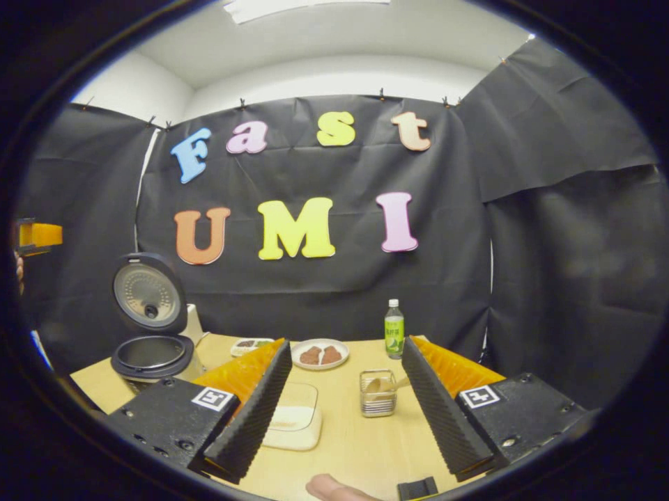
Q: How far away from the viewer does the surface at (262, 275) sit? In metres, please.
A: 0.960m.
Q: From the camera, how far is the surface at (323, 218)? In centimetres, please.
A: 99.6cm.
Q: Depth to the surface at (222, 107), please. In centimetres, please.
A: 101.1cm.
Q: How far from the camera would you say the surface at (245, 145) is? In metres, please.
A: 0.997m.
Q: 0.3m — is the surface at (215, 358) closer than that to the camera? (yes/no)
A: No.
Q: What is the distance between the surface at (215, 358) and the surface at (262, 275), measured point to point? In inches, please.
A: 18.3in.
